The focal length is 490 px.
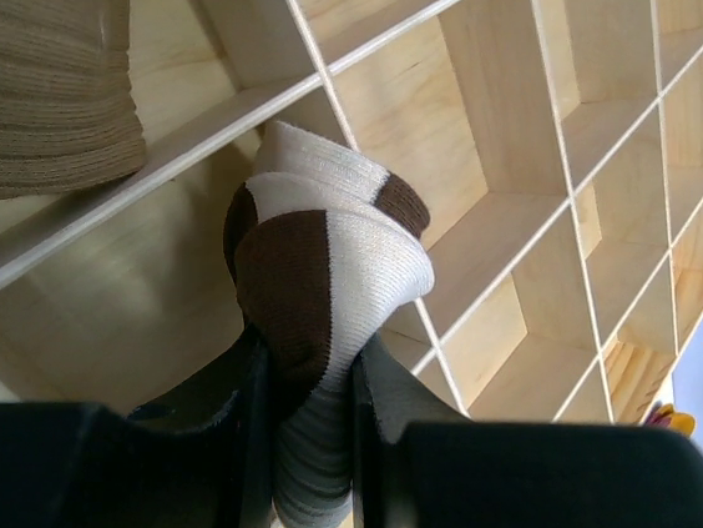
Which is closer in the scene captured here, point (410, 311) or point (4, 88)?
point (4, 88)

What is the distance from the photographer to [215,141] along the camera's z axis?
0.121m

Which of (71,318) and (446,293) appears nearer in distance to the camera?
(71,318)

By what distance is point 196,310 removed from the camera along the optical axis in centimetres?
17.1

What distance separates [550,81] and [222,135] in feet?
0.505

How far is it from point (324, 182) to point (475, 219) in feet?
0.493

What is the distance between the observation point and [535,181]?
244 mm

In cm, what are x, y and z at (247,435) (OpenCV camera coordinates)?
(-1.9, 3.1, 8.6)

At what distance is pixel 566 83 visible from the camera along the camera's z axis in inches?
11.92

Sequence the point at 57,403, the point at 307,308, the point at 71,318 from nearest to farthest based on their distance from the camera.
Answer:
1. the point at 57,403
2. the point at 307,308
3. the point at 71,318

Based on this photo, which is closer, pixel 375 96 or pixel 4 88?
pixel 4 88

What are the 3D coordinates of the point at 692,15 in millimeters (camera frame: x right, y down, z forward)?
(233, -170, 336)

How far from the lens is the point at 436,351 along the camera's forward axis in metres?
0.191

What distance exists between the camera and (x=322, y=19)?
0.610 feet

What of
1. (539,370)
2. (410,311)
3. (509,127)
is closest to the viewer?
(410,311)

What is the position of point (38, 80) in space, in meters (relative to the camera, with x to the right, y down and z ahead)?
(-0.060, -0.035, 0.091)

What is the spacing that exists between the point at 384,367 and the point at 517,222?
16.0 cm

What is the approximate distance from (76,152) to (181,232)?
62 millimetres

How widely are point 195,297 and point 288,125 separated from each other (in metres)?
0.076

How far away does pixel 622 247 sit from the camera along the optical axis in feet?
1.163

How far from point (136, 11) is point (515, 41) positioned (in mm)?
150

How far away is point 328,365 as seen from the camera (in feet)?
0.358

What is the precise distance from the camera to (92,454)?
4.0 centimetres
